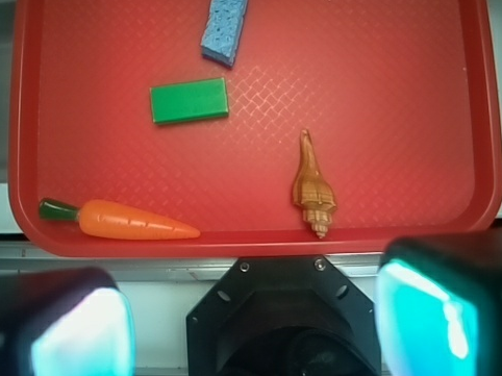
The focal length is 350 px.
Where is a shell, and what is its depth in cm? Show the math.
Location: (311, 189)
Endpoints: (292, 192), (325, 179)
Apparent size = sqrt((325 - 292)**2 + (192 - 179)**2) = 35 px
True size ~ 2.8 cm
Distance from the camera = focal length * true size / apparent size = 350 * 2.8 / 35 = 28.0 cm
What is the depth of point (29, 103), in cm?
27.7
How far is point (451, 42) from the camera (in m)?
0.297
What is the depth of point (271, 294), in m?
0.257
